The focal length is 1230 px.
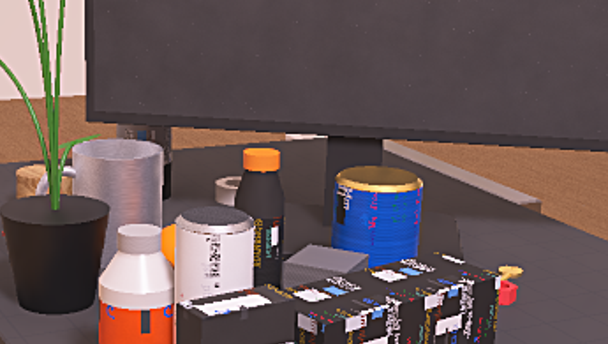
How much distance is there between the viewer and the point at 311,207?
1.303 meters

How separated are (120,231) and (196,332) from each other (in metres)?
0.107

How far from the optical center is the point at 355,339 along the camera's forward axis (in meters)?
0.848

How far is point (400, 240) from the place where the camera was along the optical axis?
1.023 meters

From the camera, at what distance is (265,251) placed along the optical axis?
1.028m

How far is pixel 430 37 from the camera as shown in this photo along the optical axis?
1.175 meters

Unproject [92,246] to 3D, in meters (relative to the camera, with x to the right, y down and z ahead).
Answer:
(-0.171, 0.060, 0.989)

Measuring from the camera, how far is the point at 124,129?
131.4cm

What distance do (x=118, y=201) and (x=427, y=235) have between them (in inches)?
12.46

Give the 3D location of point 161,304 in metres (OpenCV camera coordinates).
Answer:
(-0.097, 0.090, 0.828)

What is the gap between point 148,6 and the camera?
3.889 feet

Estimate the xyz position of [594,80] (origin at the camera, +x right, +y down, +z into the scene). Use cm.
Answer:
(27.4, -8.6, 117.5)

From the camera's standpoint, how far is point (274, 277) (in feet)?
3.408

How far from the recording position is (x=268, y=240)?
3.368ft
